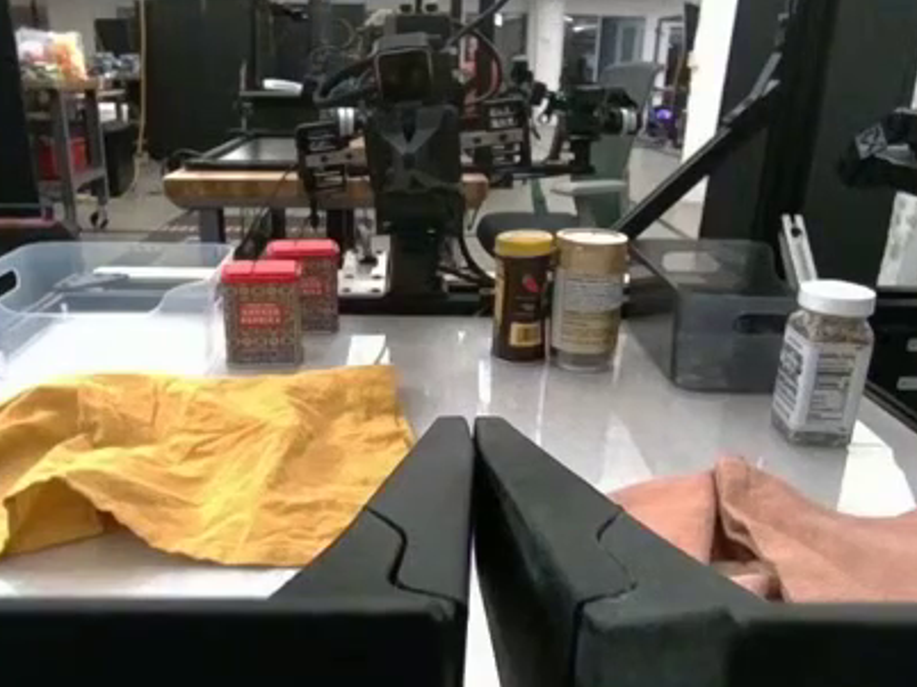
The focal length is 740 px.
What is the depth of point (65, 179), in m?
4.039
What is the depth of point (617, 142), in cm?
190.4
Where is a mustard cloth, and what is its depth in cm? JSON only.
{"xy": [233, 466], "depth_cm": 45.6}
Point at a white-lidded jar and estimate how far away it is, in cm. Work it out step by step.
Pixel: (826, 332)
Edge pixels: (808, 443), (840, 282)
Span in the image = √((840 − 808)² + (443 − 282)²) = 164 px
True span ≈ 11.1 cm
Distance = focal length × true span / span in the image = 740 × 11.1 / 164 = 50.1 cm
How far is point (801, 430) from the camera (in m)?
0.501
